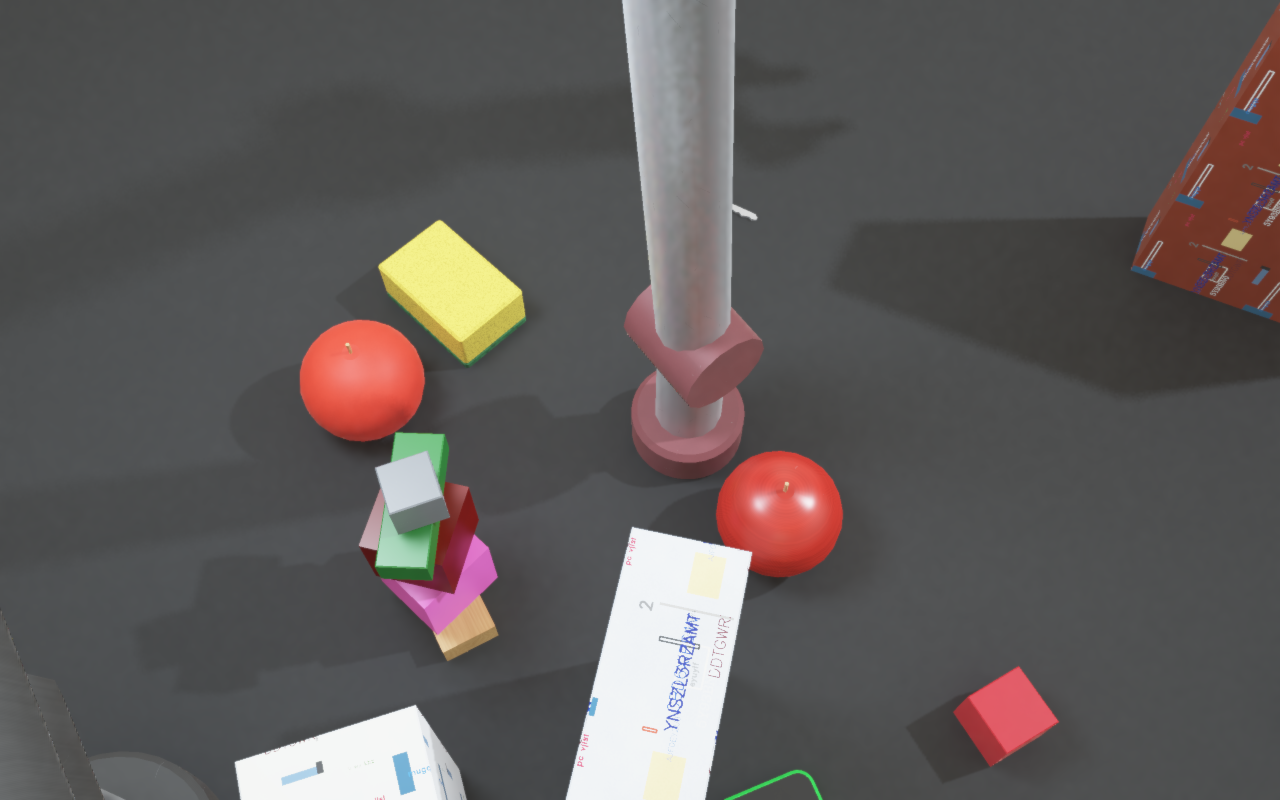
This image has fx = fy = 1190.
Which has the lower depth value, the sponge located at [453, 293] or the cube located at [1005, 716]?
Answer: The cube
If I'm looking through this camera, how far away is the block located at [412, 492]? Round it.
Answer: 25 in
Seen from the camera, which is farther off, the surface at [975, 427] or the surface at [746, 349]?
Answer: The surface at [975, 427]
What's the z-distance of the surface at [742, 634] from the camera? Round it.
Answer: 31 in
